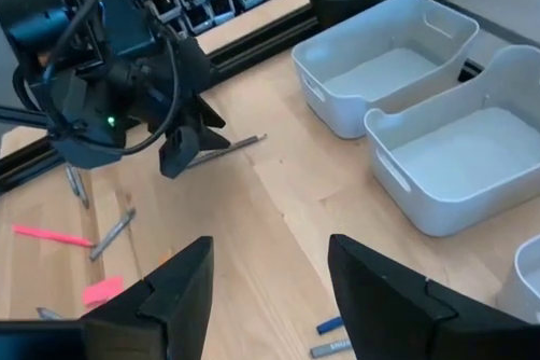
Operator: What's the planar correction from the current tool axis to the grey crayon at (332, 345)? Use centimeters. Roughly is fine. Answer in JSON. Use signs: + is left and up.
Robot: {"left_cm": -8, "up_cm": -20}
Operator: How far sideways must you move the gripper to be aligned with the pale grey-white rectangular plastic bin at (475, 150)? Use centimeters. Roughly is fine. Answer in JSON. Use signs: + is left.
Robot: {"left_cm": -26}
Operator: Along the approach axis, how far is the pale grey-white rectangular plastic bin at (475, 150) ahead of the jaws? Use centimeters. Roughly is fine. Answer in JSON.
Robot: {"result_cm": 29}
